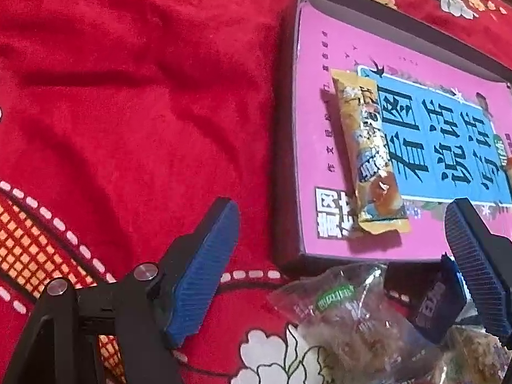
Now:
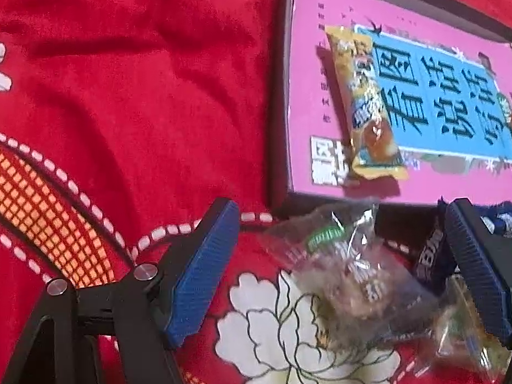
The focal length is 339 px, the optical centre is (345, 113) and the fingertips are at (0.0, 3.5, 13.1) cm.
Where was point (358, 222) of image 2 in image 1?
[367, 282]
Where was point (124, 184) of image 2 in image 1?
[124, 237]
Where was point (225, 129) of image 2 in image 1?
[229, 180]
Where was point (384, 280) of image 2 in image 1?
[392, 337]
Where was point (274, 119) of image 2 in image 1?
[278, 170]
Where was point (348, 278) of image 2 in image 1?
[357, 336]
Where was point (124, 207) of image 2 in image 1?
[125, 261]
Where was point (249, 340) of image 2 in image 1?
out of view
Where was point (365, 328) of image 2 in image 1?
[371, 378]
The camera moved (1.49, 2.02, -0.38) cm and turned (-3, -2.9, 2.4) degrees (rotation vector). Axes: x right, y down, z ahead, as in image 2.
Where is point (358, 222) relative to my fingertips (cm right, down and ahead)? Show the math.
In image 1: (367, 282)
Lens distortion: too large to triangulate
Estimated depth ~ 14.6 cm
Right of the camera ~ 0.5 cm
Down from the camera ~ 4.9 cm
From the fingertips = (right, down, depth) - fingertips = (0.5, 4.9, 14.6) - (0.0, 3.5, 13.1) = (0.5, 1.4, 1.5) cm
Would the fingertips close on that exact spot? maybe
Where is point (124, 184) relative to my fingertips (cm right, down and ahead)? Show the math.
In image 1: (124, 237)
Lens distortion: too large to triangulate
Estimated depth ~ 12.6 cm
Right of the camera ~ -9.9 cm
Down from the camera ~ 3.2 cm
From the fingertips = (right, down, depth) - fingertips = (-9.9, 3.2, 12.6) - (0.0, 3.5, 13.1) = (-9.9, -0.3, -0.5) cm
Would the fingertips close on that exact spot? no
